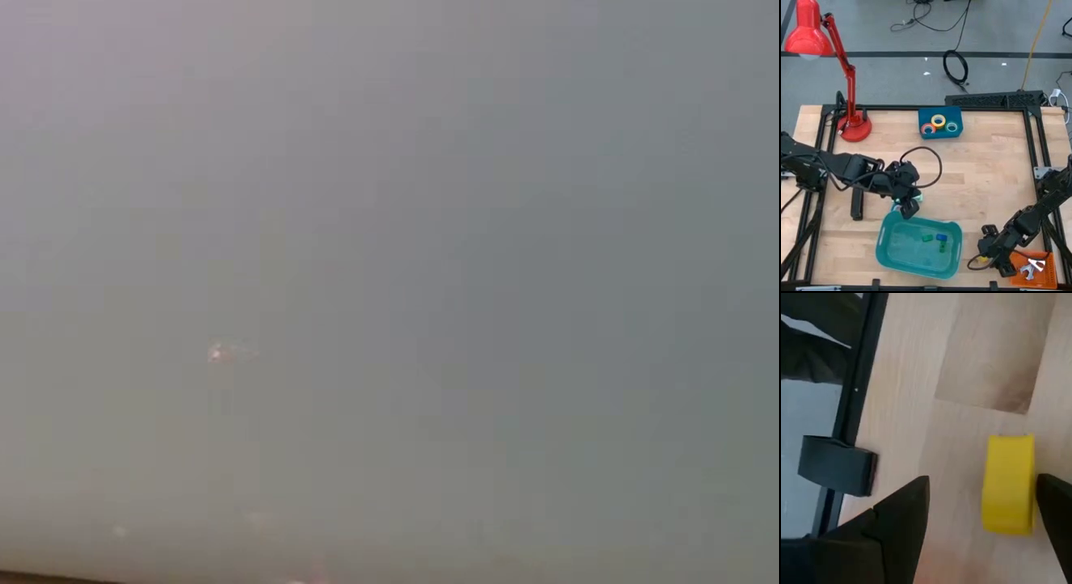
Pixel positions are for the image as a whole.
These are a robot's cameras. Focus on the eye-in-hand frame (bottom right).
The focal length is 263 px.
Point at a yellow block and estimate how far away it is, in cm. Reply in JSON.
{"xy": [1008, 484], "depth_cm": 9.5}
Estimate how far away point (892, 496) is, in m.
0.082
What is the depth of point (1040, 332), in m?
0.108
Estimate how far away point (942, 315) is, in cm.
12.6
